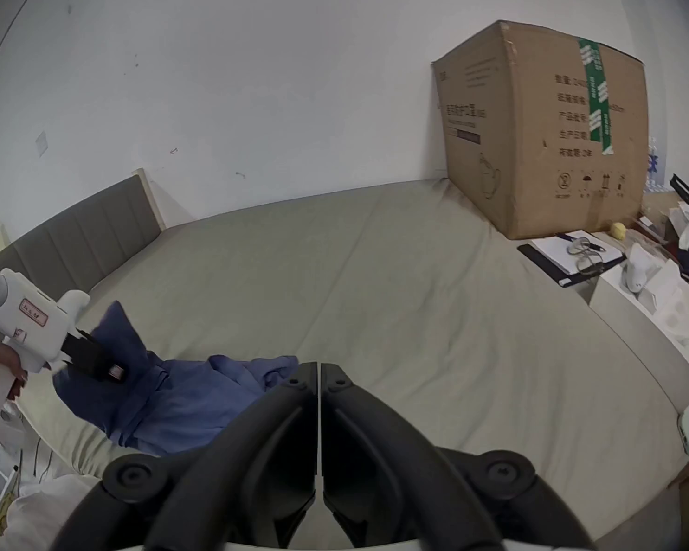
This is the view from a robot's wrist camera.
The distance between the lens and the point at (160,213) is 121.5 centimetres.
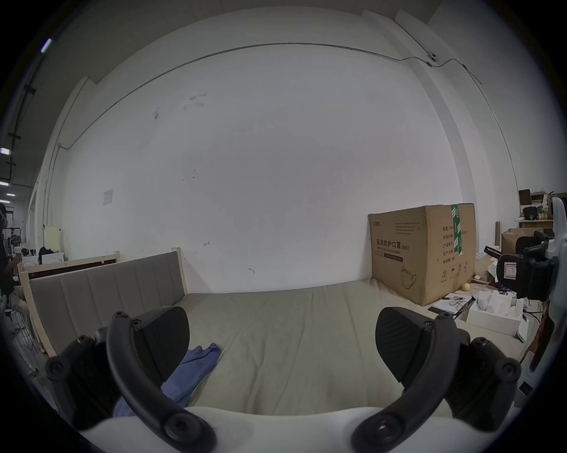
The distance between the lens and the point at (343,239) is 119.4 centimetres.
